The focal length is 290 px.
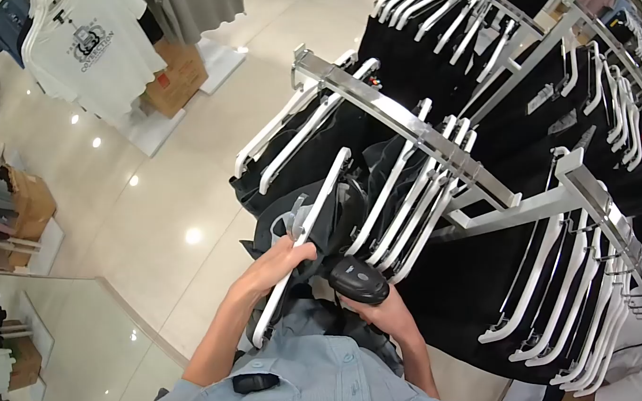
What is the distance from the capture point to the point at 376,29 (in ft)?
2.141

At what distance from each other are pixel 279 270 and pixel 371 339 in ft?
0.879

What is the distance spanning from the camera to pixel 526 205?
0.343 meters

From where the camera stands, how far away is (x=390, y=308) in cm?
41.8

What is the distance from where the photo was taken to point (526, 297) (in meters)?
0.290

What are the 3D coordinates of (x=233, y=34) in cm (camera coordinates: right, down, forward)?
(-66.7, -128.1, 190.8)

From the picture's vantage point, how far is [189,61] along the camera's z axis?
5.019 ft

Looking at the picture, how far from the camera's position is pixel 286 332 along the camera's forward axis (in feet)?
1.656

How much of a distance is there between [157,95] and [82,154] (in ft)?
4.861

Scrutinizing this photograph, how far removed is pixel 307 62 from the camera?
0.421 meters

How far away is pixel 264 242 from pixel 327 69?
34.1 centimetres

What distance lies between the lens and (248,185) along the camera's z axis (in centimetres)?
57.6

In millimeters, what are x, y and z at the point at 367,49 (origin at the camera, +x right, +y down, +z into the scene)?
(124, -401, 696)

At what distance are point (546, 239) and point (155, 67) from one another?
5.323ft

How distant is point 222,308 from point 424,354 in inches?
12.44

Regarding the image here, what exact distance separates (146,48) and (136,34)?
0.352 ft

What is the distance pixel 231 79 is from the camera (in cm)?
186.4

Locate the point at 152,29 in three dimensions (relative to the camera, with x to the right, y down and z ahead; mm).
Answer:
(-860, -882, 1121)
